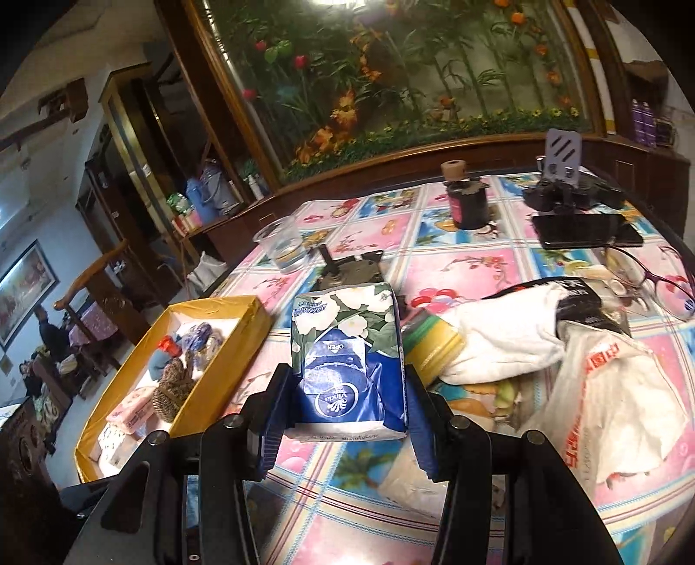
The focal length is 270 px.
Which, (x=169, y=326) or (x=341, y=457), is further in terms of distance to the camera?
(x=169, y=326)

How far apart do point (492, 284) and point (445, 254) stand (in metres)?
0.083

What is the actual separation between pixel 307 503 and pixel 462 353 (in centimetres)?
14.7

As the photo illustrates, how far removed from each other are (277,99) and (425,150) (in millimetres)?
863

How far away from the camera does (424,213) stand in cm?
42.1

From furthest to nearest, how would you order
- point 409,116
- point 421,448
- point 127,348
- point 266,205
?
point 127,348
point 266,205
point 409,116
point 421,448

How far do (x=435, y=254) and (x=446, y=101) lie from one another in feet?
3.635

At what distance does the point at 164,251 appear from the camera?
3170 mm

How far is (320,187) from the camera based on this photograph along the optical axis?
1347 mm

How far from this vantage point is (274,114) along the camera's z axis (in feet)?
3.975

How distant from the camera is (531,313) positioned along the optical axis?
5.35 inches

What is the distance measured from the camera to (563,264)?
0.211 m

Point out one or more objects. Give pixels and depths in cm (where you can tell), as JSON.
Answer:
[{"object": "white folded cloth", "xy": [500, 343], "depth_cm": 14.4}, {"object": "plastic bag", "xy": [608, 390]}]

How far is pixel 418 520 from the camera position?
111mm

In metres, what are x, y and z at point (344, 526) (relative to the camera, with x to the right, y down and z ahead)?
(0.001, 0.139, 0.121)

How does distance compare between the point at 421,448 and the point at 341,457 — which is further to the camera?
the point at 341,457

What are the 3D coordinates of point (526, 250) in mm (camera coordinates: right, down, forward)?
(211, -58, 251)

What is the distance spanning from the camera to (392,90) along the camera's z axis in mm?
951
